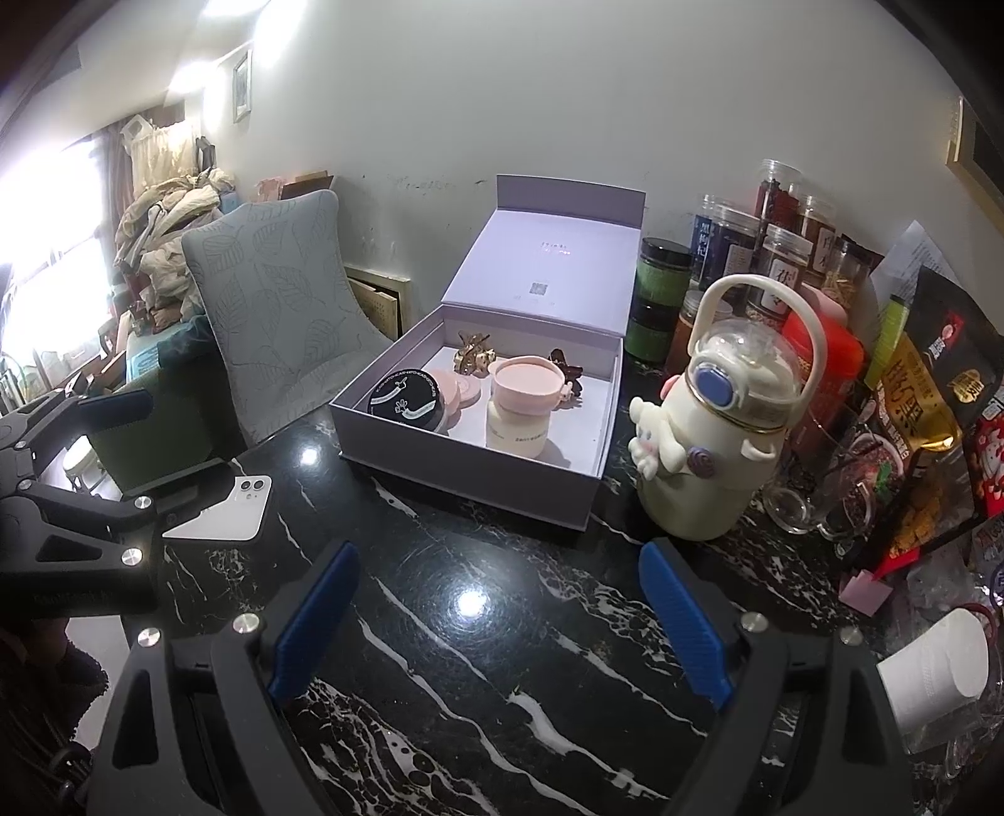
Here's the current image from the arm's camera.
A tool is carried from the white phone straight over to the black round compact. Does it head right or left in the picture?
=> Right.
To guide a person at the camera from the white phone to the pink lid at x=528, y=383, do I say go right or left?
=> Right.
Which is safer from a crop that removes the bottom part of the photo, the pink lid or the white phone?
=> The pink lid.
